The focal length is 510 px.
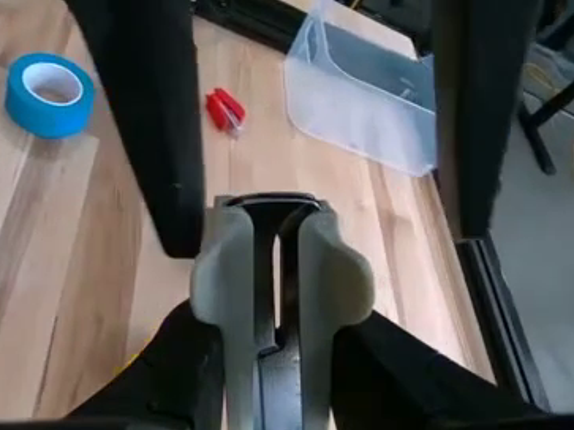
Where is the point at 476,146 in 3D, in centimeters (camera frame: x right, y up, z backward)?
(2.8, 1.0, -8.0)

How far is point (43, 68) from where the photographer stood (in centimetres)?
36.2

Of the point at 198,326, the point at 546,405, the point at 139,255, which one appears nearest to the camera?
the point at 198,326

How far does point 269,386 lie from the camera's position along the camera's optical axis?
3.88 inches

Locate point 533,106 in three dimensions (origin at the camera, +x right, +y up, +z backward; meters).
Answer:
(1.546, 0.685, -3.433)

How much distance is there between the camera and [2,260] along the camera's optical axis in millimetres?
288

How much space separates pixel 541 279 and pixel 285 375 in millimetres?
2456

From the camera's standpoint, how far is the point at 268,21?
0.597 meters

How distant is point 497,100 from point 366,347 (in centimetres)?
4.1

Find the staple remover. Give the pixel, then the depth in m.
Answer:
(261, 279), 0.095 m

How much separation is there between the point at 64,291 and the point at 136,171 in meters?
0.245

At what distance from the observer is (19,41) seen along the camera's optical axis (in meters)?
0.393

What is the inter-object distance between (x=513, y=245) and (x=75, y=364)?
7.684ft

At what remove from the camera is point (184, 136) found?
9.1 centimetres

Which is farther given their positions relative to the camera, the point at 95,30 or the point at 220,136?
the point at 220,136

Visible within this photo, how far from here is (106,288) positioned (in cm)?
31.4

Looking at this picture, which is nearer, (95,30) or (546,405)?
(95,30)

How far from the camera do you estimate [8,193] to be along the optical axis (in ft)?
1.030
